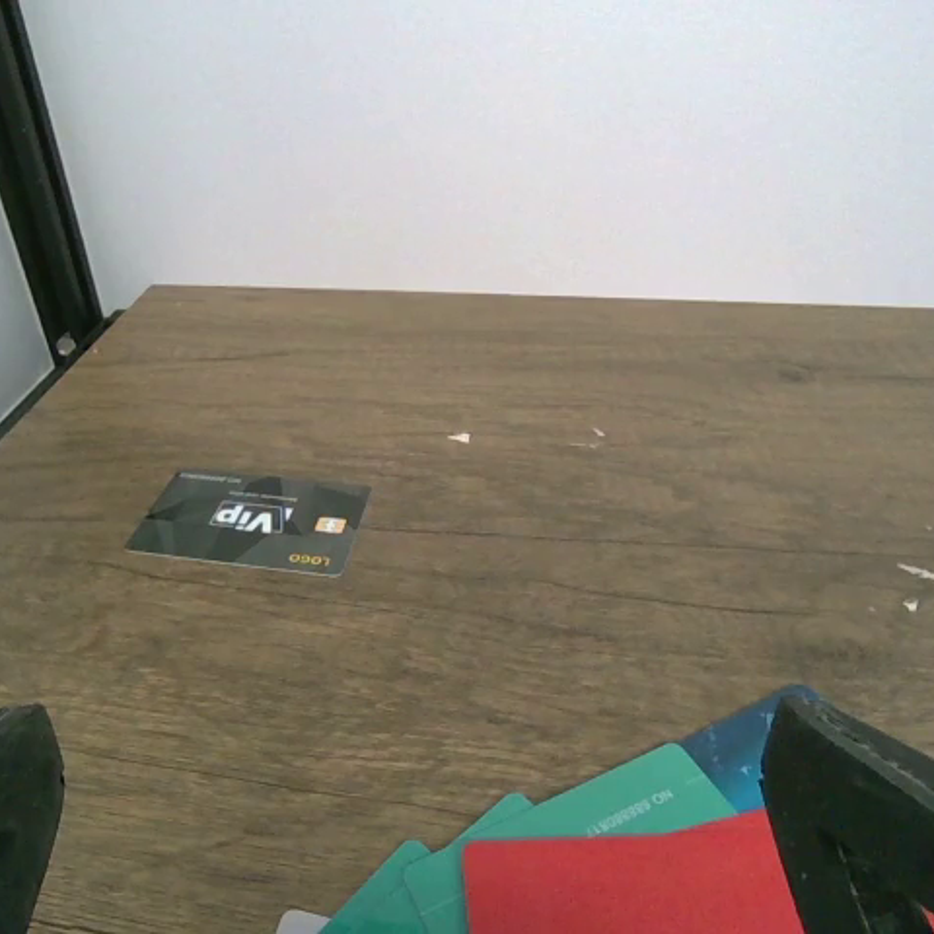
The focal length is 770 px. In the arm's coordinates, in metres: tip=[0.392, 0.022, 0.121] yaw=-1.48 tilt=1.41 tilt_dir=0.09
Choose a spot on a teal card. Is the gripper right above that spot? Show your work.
Teal card: at (656, 792)
Where the gripper would land: below the image
Gap right in the image ~ 0.066 m
Gap up in the image ~ 0.059 m
Image right, in the arm's axes = (cos(yaw), sin(yaw)) = (cos(-1.48), sin(-1.48)) = (0.091, -0.996)
Image up, in the arm's axes = (-sin(yaw), cos(yaw)) = (0.996, 0.091)
Move = gap right * image right + gap up * image up = 0.066 * (0.091, -0.996) + 0.059 * (0.996, 0.091) = (0.065, -0.060) m
Target = tip + move = (0.392, 0.022) + (0.065, -0.060) = (0.457, -0.038) m
Length of the move = sqrt(0.065**2 + (-0.060)**2) = 0.088 m
Lined up (within 0.02 m)? 0.088 >= 0.02, so no
